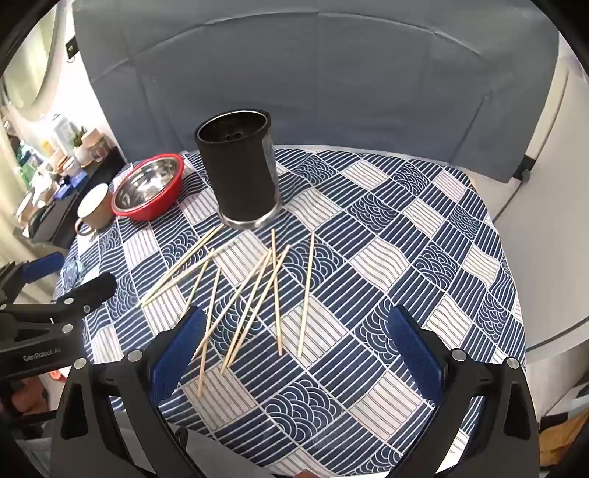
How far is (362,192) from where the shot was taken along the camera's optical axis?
0.410 meters

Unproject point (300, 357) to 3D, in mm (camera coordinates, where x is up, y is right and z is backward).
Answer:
(-141, 9, -257)

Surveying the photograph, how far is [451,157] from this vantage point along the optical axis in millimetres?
436

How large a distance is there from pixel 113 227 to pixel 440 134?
0.761 meters

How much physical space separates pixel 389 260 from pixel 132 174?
0.556 m

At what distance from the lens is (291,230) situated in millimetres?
363

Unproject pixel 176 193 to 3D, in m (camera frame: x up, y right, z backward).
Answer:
(0.101, -0.231, -0.399)

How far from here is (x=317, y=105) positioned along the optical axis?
1.310 feet

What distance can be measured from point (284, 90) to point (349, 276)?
37.1cm

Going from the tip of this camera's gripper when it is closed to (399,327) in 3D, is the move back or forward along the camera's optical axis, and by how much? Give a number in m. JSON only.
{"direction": "back", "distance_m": 0.031}

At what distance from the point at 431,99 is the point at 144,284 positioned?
0.648 meters

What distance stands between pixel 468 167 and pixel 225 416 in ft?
2.378

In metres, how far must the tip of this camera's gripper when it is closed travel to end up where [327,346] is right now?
0.168

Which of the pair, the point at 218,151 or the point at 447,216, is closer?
the point at 218,151

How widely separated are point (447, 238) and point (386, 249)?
13.7 cm

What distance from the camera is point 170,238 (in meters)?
0.369

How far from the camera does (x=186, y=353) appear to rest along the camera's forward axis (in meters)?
0.085

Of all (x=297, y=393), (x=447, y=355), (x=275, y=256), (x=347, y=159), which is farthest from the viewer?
(x=347, y=159)

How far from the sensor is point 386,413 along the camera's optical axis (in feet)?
0.678

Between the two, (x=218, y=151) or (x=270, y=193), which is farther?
(x=270, y=193)

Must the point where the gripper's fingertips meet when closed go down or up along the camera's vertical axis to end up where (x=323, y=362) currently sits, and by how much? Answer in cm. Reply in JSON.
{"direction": "down", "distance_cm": 11.0}

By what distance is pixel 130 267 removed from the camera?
0.337 m

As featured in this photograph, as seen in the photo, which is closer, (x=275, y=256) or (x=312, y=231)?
(x=275, y=256)

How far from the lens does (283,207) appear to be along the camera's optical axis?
0.397 meters

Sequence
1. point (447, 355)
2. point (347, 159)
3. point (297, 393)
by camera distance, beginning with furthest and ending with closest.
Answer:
point (347, 159), point (297, 393), point (447, 355)

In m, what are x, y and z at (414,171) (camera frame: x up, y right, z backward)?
(0.161, 0.267, -0.431)

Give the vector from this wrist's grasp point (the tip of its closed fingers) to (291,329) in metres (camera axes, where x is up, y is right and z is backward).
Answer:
(-0.073, -0.004, -0.149)
